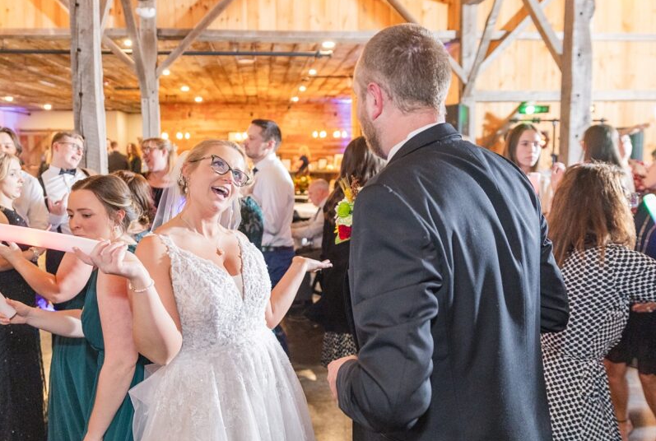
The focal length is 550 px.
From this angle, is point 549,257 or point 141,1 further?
point 141,1

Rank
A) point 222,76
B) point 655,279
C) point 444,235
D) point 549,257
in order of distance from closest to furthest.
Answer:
point 444,235
point 549,257
point 655,279
point 222,76

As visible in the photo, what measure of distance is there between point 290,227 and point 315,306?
1181mm

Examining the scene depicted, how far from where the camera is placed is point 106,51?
8.79 m

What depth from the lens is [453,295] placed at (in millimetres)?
1066

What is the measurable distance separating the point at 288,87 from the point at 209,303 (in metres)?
11.8

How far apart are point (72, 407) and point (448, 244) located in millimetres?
1634

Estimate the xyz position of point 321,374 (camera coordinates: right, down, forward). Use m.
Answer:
(-0.05, 1.15, 4.14)

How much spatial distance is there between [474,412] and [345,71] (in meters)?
10.0

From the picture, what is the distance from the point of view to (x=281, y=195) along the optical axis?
4.04m

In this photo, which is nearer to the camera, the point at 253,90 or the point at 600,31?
the point at 600,31

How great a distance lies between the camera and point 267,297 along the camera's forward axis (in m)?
1.91

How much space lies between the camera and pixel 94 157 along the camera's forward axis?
12.5 feet

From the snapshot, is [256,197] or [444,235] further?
[256,197]

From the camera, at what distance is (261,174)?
406cm

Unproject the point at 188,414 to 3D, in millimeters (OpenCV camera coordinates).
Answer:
(-407, 563, 1608)

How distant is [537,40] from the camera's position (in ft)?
26.7

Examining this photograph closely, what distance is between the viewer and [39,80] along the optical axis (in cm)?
1101

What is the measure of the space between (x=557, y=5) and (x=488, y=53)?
45.9 inches

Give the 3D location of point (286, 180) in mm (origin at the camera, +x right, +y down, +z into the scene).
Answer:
(-309, -294, 4064)

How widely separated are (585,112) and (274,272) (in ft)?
9.15

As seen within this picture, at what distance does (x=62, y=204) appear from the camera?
3810mm

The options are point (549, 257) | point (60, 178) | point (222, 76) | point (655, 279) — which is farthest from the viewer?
point (222, 76)
